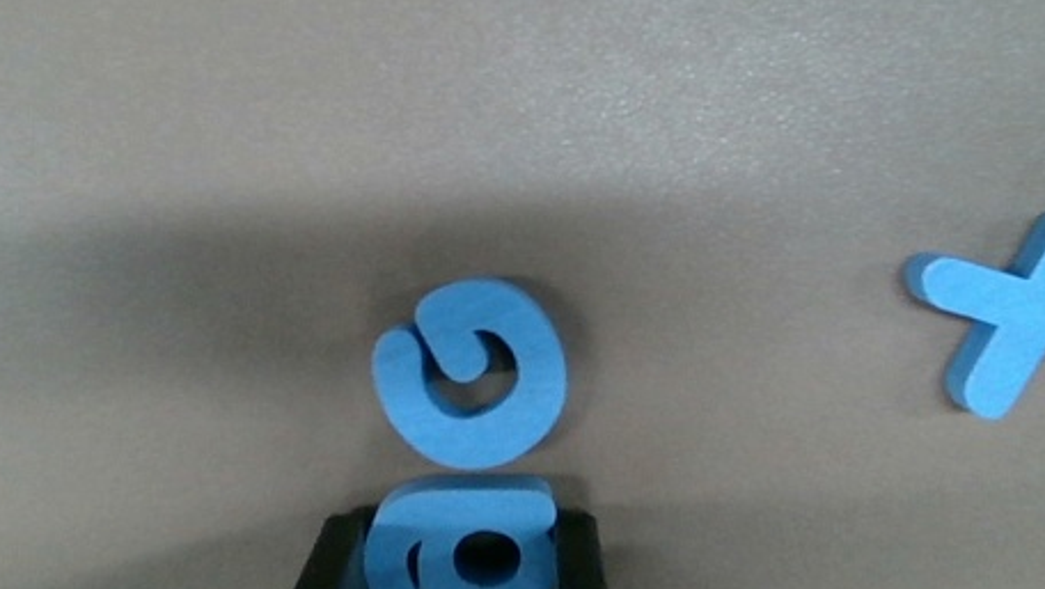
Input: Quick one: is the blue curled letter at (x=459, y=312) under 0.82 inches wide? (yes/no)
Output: No.
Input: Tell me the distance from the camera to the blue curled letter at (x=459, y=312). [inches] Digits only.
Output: 5.8
